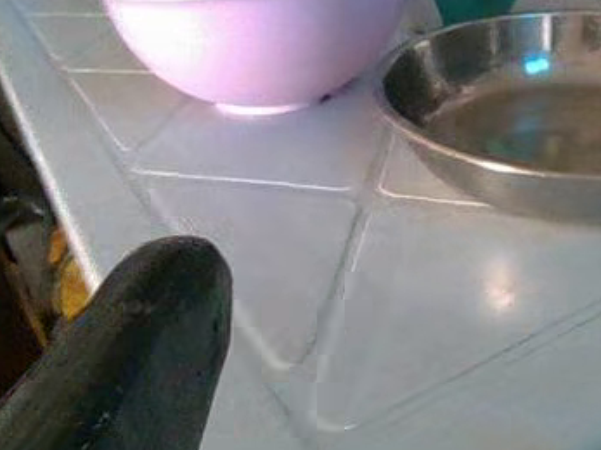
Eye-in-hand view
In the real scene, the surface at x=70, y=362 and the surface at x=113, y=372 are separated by 0.5 cm, point to point.
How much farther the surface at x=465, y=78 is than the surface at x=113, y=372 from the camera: 23.0 cm.
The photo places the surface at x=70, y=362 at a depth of 7.0 cm.
